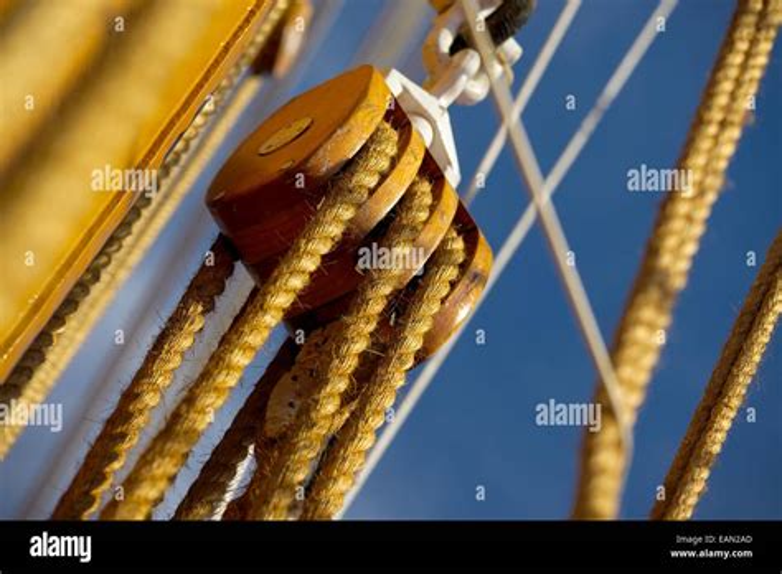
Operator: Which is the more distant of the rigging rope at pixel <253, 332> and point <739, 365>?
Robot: Point <739, 365>.
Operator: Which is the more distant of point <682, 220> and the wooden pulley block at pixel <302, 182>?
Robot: Point <682, 220>.
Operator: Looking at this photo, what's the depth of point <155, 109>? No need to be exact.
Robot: 113 cm.
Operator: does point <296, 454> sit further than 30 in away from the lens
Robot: Yes.
